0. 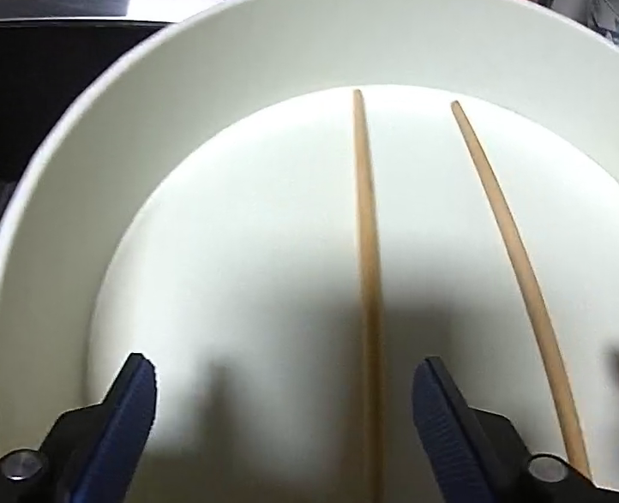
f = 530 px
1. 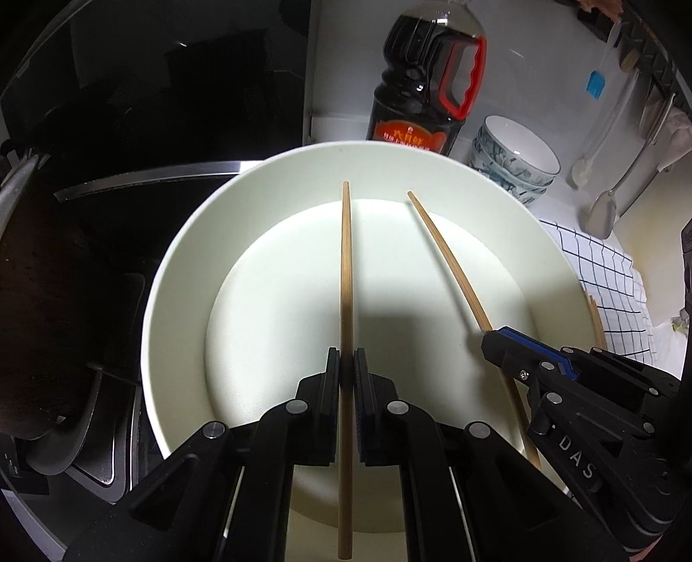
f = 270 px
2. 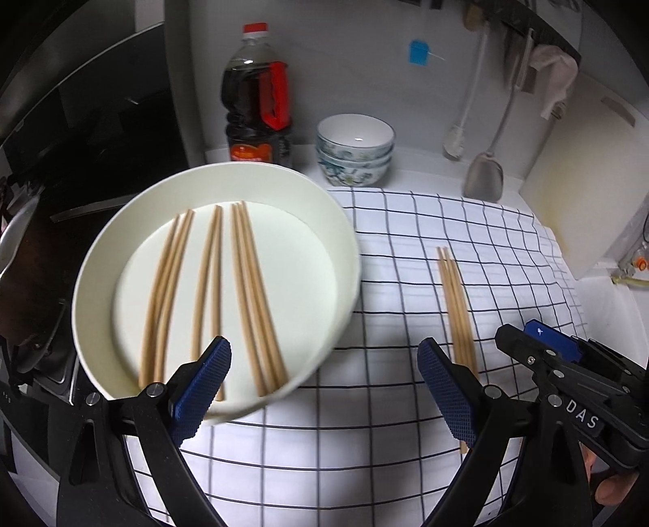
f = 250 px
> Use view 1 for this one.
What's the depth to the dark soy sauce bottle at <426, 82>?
178 millimeters.
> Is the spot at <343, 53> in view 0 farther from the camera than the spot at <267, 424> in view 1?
Yes.
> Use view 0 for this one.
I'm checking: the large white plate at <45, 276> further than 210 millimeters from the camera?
No.
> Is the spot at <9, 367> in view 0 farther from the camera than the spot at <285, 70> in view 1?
No.
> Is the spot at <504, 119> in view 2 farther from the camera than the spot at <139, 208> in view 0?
Yes.
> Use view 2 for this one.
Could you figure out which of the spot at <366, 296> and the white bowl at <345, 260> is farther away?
The spot at <366, 296>.
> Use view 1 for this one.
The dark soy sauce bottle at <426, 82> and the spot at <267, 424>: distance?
269 millimeters.
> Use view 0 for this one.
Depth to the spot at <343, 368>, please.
173 millimeters.
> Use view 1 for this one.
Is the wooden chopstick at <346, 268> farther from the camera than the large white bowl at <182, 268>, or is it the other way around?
The wooden chopstick.
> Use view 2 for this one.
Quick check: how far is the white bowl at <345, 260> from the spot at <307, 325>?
68 millimeters.
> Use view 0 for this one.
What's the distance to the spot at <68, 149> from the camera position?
140 millimeters.
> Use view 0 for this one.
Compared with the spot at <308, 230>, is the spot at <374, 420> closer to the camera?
Yes.
